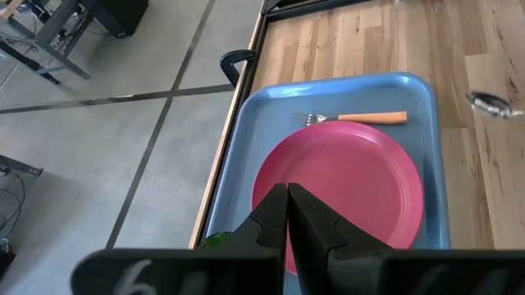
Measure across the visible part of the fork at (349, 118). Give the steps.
Physical size: about 20.3 cm
Opposite edges: (291, 118), (406, 118)
Size in pixels = 406 - 291 = 115 px
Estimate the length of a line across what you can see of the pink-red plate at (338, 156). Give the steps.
Physical size: about 24.0 cm
Opposite edges: (269, 155), (422, 198)
Size in pixels = sqrt((422 - 269)^2 + (198 - 155)^2) = 159 px
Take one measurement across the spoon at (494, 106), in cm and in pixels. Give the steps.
Physical size: about 3.2 cm
Opposite edges: (491, 115), (499, 96)
Size in pixels = sqrt((499 - 491)^2 + (115 - 96)^2) = 21 px
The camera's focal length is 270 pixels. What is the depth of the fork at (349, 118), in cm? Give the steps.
Depth = focal length * physical size / size in pixels = 270 * 20.3 / 115 = 47.7 cm
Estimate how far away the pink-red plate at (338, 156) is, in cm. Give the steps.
Depth = focal length * physical size / size in pixels = 270 * 24.0 / 159 = 40.8 cm
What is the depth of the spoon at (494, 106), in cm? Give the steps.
Depth = focal length * physical size / size in pixels = 270 * 3.2 / 21 = 41.1 cm
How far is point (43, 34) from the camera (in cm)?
268.7
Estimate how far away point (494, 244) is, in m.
0.325
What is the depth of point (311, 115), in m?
0.511
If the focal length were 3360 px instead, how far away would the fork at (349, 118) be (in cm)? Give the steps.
Depth = focal length * physical size / size in pixels = 3360 * 20.3 / 115 = 593.1 cm
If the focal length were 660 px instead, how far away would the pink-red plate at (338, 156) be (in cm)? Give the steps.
Depth = focal length * physical size / size in pixels = 660 * 24.0 / 159 = 99.6 cm
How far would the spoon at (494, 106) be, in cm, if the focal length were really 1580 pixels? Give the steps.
Depth = focal length * physical size / size in pixels = 1580 * 3.2 / 21 = 240.8 cm
